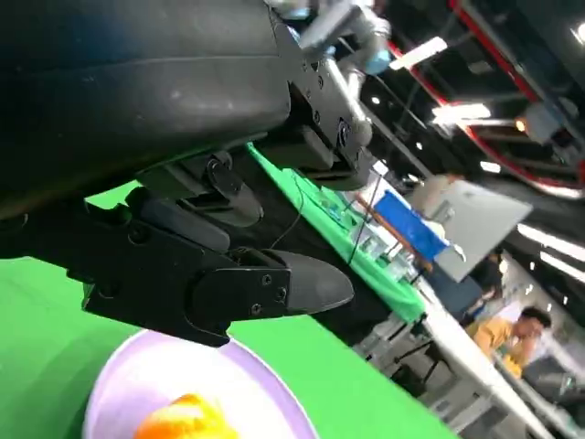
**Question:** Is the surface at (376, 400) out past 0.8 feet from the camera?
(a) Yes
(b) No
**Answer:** a

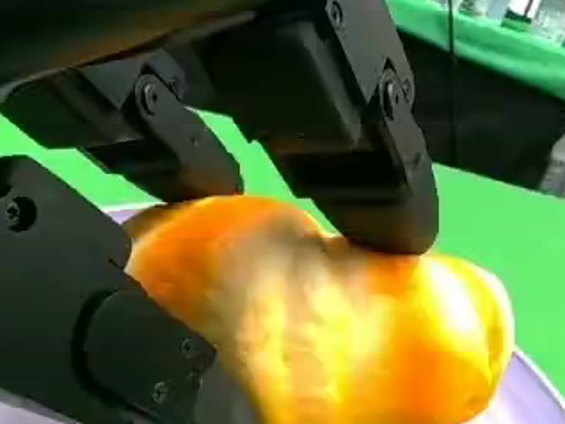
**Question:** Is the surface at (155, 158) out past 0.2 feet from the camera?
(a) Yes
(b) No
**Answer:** a

